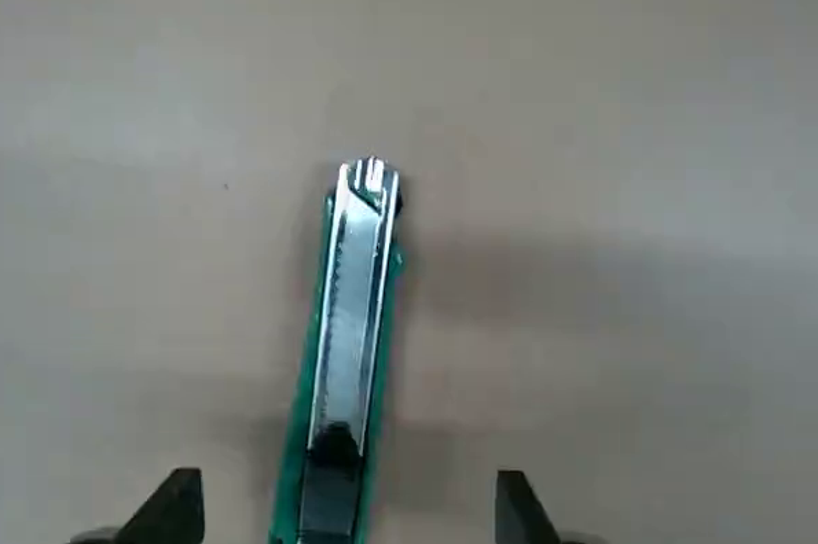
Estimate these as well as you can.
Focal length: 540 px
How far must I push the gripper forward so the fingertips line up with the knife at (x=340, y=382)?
That'd be 39 mm.
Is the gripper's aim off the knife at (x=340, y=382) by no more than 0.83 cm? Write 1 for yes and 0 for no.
0
